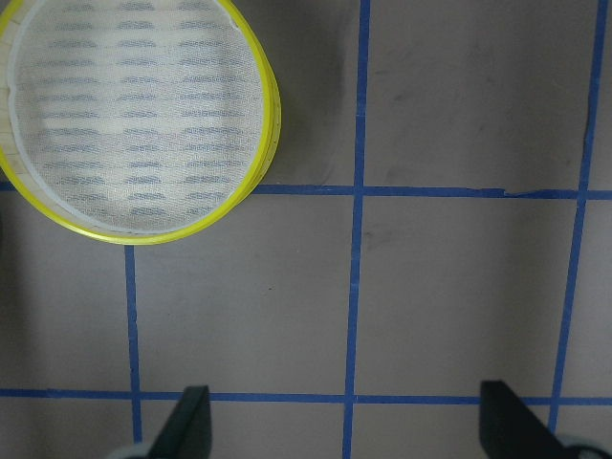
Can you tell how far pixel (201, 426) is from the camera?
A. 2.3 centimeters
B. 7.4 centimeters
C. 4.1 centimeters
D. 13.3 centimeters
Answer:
D.
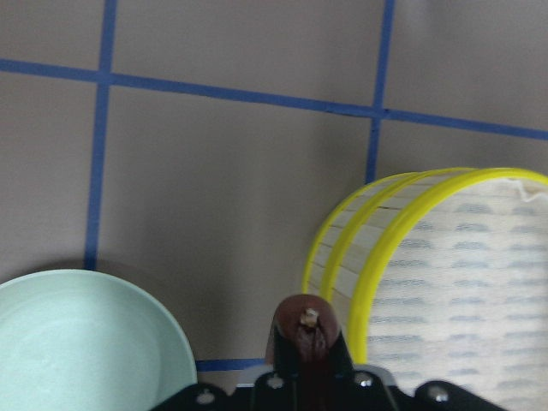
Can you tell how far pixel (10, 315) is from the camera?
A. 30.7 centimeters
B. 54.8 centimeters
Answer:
A.
